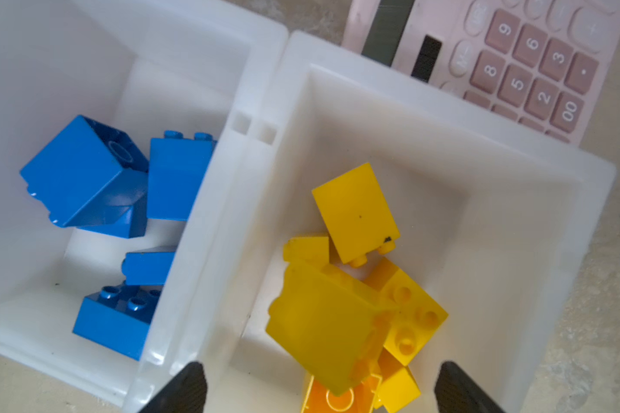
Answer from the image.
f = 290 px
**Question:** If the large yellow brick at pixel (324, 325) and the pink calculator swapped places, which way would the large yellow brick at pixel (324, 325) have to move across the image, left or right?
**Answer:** Right.

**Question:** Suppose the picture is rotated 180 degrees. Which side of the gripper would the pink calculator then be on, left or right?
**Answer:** Left.

